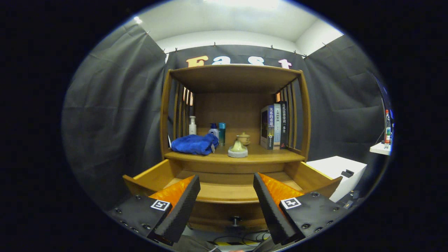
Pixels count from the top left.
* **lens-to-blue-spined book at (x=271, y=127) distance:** 0.543 m
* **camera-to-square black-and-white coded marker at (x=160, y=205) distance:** 0.059 m
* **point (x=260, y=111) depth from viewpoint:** 0.732 m
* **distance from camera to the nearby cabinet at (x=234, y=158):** 0.420 m
